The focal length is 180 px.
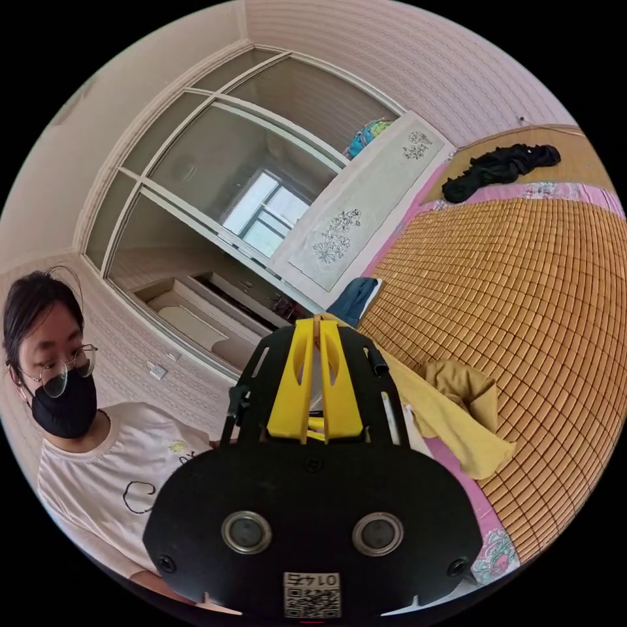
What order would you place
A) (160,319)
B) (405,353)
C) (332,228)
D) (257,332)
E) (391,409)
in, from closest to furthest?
1. (391,409)
2. (405,353)
3. (332,228)
4. (160,319)
5. (257,332)

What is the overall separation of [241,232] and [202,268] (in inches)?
102.97

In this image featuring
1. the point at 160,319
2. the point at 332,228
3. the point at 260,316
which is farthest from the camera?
the point at 260,316

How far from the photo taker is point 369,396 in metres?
0.07

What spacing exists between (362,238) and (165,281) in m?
2.48

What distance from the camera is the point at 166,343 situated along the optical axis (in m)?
1.17

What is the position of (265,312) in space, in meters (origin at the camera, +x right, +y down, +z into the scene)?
(-0.950, -0.168, 3.545)

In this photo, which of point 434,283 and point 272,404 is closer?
point 272,404

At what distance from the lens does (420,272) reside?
0.63 m

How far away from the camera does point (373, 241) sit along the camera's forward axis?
1017 millimetres

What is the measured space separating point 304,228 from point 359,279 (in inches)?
18.09

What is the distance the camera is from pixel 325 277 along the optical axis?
42.45 inches

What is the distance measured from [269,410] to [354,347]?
2.02 inches

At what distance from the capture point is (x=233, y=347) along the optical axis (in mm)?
2106

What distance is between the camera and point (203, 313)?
2168mm

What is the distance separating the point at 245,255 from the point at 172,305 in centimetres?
158.6

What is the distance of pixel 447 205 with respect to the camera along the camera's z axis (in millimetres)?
658

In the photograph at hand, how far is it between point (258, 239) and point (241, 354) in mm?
1472

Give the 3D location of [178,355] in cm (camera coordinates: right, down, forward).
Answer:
(-105.0, 26.9, 118.9)

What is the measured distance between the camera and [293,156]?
953 mm

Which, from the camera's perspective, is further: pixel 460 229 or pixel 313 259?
pixel 313 259

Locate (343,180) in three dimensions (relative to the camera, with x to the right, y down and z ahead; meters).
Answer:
(0.180, -0.852, 0.918)
